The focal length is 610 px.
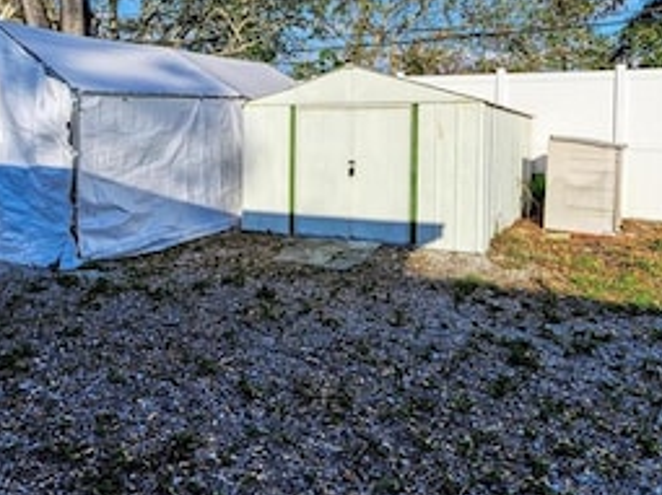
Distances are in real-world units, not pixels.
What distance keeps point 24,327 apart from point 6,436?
1.67 meters

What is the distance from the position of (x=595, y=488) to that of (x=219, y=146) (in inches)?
251

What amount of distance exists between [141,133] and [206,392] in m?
4.11

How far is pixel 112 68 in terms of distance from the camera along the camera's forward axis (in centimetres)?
703

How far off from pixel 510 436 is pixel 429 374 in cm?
77

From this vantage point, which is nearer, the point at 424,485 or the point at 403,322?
the point at 424,485

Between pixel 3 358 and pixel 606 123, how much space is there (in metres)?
8.82

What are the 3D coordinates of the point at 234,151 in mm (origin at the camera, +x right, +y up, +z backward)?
(-1401, 1449, -8551)

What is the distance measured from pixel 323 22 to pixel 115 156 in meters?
11.1

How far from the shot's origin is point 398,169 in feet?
24.8

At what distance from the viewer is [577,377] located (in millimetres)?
4140

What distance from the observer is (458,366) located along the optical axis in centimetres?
421

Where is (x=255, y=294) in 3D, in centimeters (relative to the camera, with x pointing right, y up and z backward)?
(-71, -35, -570)

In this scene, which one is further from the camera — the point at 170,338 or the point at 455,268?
the point at 455,268

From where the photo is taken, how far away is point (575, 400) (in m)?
3.82

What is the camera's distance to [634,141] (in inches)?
370

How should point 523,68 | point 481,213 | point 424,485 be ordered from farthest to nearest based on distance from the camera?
point 523,68
point 481,213
point 424,485

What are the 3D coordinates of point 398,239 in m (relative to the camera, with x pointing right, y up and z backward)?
(0.80, 0.19, -7.74)

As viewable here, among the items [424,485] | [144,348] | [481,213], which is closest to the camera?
[424,485]

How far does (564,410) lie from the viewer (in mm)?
3694

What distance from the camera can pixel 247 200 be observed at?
342 inches

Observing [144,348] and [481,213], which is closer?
[144,348]

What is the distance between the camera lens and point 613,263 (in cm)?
712
